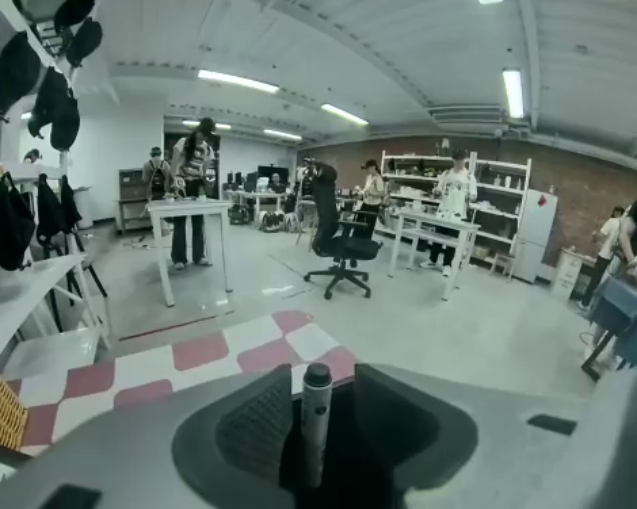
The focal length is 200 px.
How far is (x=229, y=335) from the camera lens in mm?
308

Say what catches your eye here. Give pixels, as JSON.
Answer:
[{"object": "slim grey cylindrical pen", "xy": [315, 425]}]

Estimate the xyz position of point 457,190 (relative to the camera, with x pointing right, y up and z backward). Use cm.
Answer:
(160.0, 76.5, -206.1)

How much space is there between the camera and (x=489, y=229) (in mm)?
3105

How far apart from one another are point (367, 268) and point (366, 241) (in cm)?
74.8

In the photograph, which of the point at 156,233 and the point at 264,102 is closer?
the point at 156,233

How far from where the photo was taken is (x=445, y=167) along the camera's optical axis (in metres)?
3.623

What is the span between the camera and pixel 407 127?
4.244 metres

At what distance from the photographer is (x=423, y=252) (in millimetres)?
3670

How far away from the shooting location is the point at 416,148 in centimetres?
413.5

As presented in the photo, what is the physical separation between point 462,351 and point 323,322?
101.3cm

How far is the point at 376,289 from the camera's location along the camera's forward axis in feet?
6.554

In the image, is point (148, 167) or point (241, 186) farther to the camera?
point (241, 186)

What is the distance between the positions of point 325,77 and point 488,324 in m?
4.125

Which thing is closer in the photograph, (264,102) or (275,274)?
(275,274)

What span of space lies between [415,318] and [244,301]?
1400mm

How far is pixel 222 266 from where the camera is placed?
2206mm

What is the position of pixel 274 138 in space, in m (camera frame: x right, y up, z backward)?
(-1.318, 3.502, -5.687)
